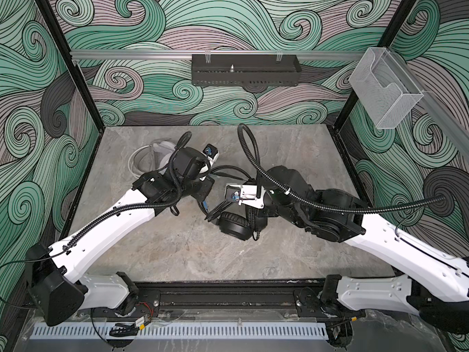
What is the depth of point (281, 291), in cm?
77.9
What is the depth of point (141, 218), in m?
0.49
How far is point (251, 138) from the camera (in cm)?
57.6
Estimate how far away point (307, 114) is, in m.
1.25
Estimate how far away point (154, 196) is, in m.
0.49
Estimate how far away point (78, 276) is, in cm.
41.9
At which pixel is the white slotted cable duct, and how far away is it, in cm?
(181, 331), 71.0 cm
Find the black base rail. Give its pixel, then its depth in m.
(156, 299), 0.748 m
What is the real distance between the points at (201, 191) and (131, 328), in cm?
45.6
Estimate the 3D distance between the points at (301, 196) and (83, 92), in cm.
102.0
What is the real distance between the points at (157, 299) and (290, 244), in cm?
47.2
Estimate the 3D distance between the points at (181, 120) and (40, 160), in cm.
62.8
